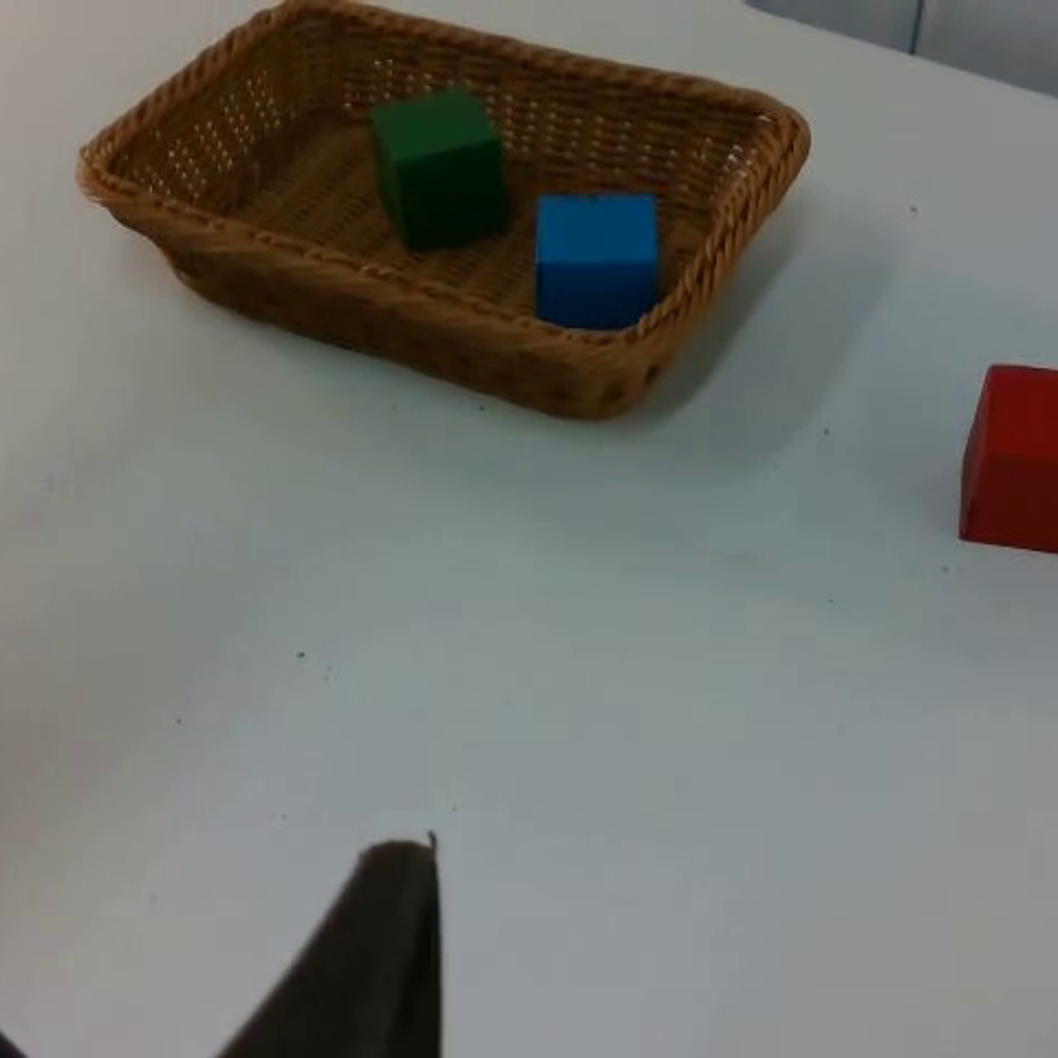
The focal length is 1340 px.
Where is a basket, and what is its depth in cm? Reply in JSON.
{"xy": [241, 166], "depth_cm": 67.4}
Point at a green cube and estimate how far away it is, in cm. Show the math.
Pixel: (437, 142)
Endpoints: (431, 95), (449, 244)
Apparent size = √((449 - 431)² + (244 - 95)²) = 150 px
Physical size ≈ 6.7 cm
Depth = focal length × physical size / apparent size = 1340 × 6.7 / 150 = 59.9 cm
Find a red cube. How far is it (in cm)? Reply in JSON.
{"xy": [1050, 457], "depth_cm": 47.3}
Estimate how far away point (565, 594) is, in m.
0.51
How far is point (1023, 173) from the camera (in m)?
0.67
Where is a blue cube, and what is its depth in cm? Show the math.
Pixel: (598, 241)
Endpoints: (536, 262), (657, 262)
Apparent size = 657 - 536 = 121 px
Physical size ≈ 4.8 cm
Depth = focal length × physical size / apparent size = 1340 × 4.8 / 121 = 53.2 cm
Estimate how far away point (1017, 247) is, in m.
0.63
